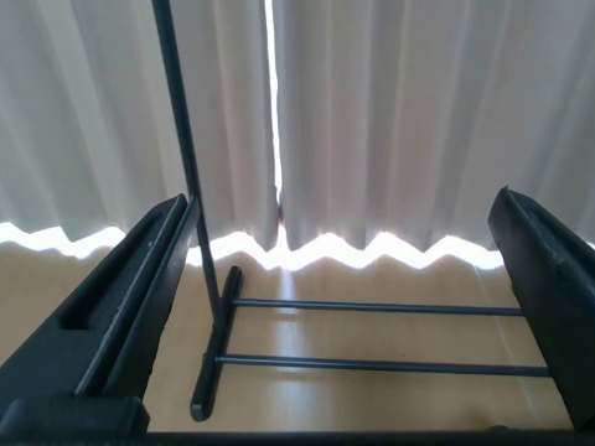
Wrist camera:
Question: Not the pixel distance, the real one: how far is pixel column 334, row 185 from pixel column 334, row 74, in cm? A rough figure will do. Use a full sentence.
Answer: The distance separating pixel column 334, row 185 and pixel column 334, row 74 is roughly 27 centimetres.

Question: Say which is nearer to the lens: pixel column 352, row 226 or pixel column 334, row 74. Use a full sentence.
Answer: Depth-wise, of pixel column 352, row 226 and pixel column 334, row 74, the nearer is pixel column 334, row 74.

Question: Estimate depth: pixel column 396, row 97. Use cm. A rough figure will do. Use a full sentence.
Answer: The z-distance from the camera to pixel column 396, row 97 is 86 centimetres.

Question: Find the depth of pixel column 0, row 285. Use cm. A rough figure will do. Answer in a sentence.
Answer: The camera's distance to pixel column 0, row 285 comes out to 105 centimetres.

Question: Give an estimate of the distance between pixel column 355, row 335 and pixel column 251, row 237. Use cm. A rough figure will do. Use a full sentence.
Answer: Between pixel column 355, row 335 and pixel column 251, row 237, the distance is 39 centimetres.

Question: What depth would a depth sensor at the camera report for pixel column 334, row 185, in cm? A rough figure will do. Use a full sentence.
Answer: From where the picture was taken, pixel column 334, row 185 is about 99 centimetres away.

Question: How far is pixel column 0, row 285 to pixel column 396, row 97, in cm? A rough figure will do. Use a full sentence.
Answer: The segment joining pixel column 0, row 285 and pixel column 396, row 97 has a length of 108 centimetres.

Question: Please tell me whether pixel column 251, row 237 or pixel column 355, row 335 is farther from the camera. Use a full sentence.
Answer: Out of pixel column 251, row 237 and pixel column 355, row 335, the one further from the camera is pixel column 251, row 237.

